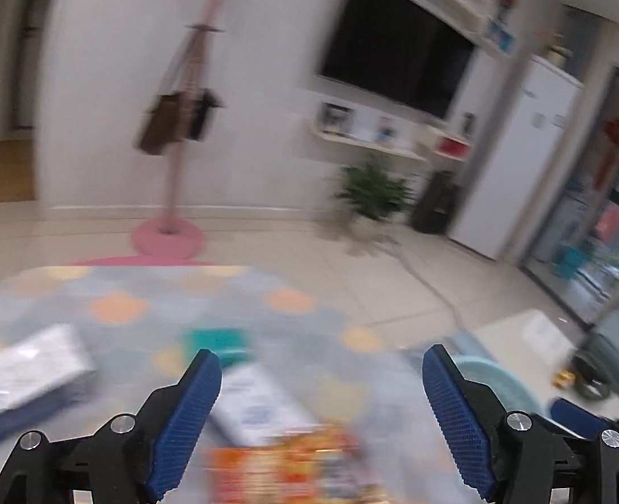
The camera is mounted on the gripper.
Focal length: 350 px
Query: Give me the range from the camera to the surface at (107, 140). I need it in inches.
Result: approx. 55.1 in
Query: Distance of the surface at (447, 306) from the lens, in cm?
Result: approx. 189.8 cm
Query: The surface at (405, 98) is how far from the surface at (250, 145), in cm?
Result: approx. 97.8 cm
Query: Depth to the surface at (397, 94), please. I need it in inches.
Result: approx. 74.2 in
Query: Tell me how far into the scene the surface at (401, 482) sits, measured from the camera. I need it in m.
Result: approx. 0.247 m
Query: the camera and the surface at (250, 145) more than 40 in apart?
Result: yes
